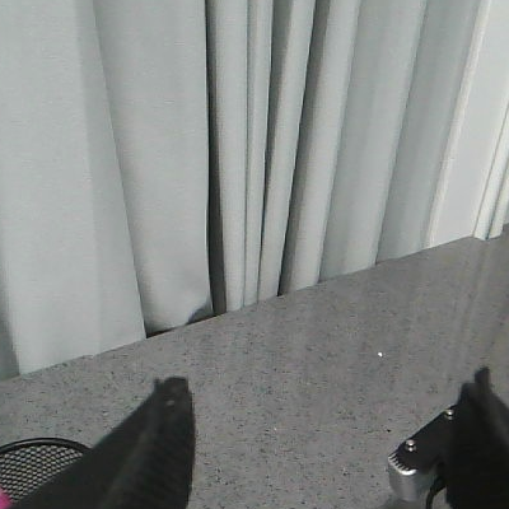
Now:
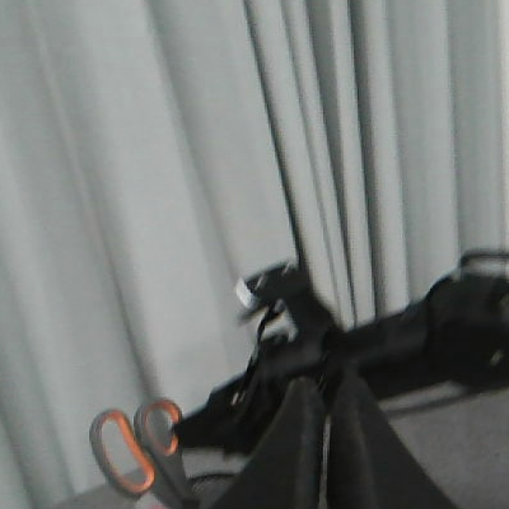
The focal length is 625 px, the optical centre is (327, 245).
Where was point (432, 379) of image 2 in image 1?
moved
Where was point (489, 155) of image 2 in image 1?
[447, 81]
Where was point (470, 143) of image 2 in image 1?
[431, 62]
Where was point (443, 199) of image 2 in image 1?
[388, 120]
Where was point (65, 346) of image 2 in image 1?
out of view
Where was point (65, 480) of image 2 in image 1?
out of view
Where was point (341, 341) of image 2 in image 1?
moved
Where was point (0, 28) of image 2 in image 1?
out of view
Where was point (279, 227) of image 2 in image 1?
[194, 115]
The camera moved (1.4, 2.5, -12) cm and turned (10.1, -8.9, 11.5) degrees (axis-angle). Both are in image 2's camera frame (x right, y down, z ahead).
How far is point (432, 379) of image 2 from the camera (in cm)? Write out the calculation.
In image 1: it moved, so can't triangulate
Depth by eye ≈ 37.7 cm
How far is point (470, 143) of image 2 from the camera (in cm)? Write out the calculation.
In image 1: (431, 62)
Lens distortion: small
Corrected for the turn = (431, 62) rotated by (-10.1, 8.9, -11.5) degrees = (500, 146)
Parallax in x = 500 - 470 = 30 px
Pixels from centre = 500 - 327 = 173 px
Depth = (focal length × move right - pixels from centre × move ahead) / parallax = (625 × 1.4 - 173 × (-12)) / 30 = (875 - (-2076)) / 30 = 2951 / 30 = 98.4 cm
